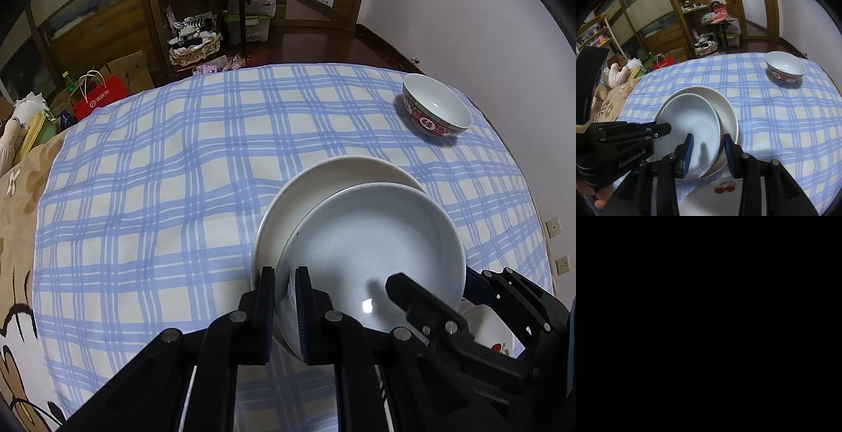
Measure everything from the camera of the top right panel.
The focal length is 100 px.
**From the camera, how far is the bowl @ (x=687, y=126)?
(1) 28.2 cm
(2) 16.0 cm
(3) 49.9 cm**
2

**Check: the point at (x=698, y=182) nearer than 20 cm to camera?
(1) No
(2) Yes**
2

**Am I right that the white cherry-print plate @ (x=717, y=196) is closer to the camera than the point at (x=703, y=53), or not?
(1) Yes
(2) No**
1

